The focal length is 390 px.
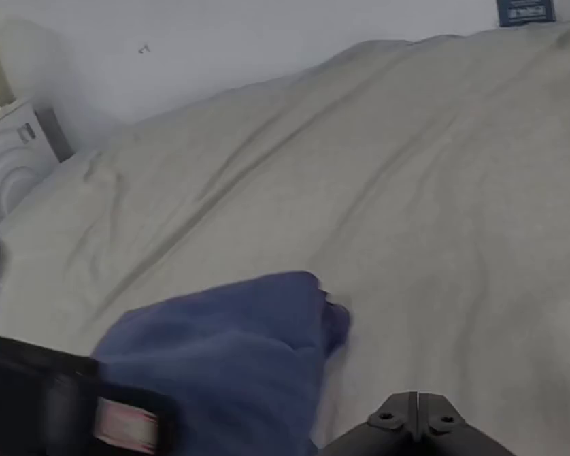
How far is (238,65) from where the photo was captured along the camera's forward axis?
1.259 meters

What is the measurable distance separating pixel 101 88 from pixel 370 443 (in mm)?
1715

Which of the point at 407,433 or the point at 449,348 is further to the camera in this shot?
the point at 449,348

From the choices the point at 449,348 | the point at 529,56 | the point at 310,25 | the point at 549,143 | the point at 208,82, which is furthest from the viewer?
the point at 208,82

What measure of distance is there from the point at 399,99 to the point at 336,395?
0.490 metres

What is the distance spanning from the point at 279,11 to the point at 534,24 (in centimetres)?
77.3

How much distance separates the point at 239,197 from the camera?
50.7 centimetres

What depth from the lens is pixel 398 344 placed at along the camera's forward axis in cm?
24.1

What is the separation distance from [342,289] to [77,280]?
0.408m

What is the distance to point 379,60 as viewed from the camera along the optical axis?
856 millimetres

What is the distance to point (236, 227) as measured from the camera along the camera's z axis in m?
0.449

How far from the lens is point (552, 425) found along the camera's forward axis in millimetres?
149

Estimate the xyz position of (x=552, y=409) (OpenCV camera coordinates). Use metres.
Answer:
(0.135, 0.101, 0.156)

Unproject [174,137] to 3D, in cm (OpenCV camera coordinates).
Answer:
(-27.9, -21.5, 93.2)

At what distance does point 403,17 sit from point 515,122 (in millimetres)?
804

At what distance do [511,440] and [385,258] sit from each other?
0.180 metres

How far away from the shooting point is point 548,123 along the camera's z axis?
36.2cm

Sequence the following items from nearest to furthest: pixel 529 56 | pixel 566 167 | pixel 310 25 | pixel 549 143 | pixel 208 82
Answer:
pixel 566 167
pixel 549 143
pixel 529 56
pixel 310 25
pixel 208 82

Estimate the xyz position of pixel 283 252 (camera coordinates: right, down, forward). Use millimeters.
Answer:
(-1, 24, 375)

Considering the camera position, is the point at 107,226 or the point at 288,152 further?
the point at 107,226

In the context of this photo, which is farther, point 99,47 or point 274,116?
point 99,47

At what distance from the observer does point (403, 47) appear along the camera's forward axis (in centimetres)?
94.7

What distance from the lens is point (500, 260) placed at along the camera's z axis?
25.3 centimetres
